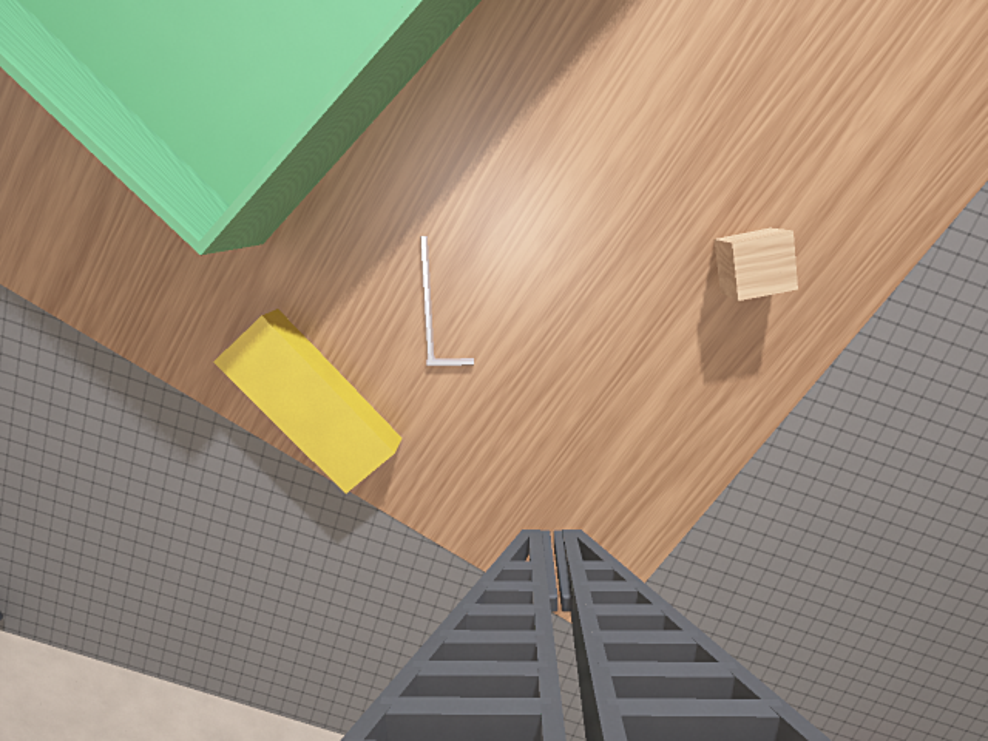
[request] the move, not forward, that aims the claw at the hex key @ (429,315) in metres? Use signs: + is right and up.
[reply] [-0.045, +0.034]
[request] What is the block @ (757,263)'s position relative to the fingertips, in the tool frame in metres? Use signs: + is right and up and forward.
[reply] [+0.083, +0.059, +0.097]
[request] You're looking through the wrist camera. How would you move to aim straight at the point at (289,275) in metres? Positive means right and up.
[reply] [-0.106, +0.050]
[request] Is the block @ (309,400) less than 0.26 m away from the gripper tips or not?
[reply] yes
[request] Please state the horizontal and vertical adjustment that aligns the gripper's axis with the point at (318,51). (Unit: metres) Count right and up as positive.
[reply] [-0.086, +0.137]
